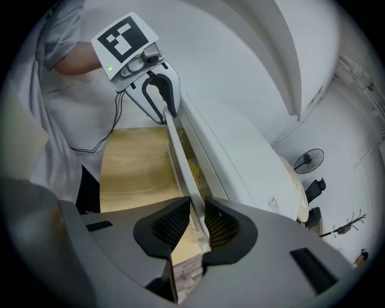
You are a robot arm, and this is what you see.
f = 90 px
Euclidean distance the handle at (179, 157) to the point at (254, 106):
0.872 m
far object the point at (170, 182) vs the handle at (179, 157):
The point at (170, 182)
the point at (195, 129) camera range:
0.169 m
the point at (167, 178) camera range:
0.353 m
